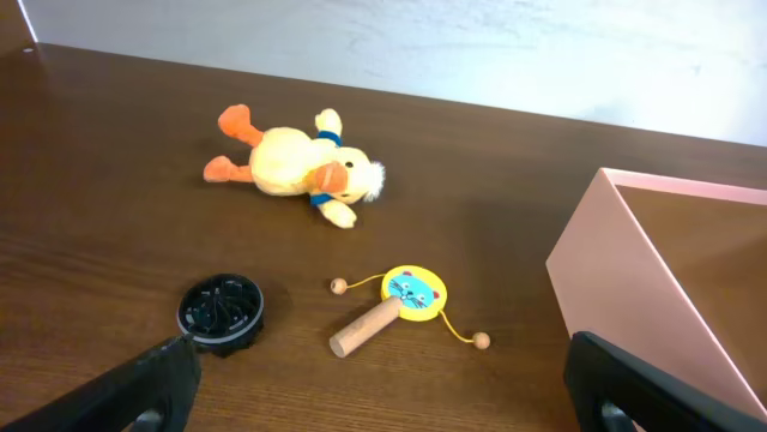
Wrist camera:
[request] Seen from the wrist camera, if a straight sideways move brings the gripper against the yellow plush duck at pixel (300, 166), which side of the yellow plush duck at pixel (300, 166), left or right, stays untouched?
[reply] Left
[request] Should someone push the yellow plush duck at pixel (300, 166) leftward, as the camera sees it, to bring it within the gripper's reach?
[reply] No
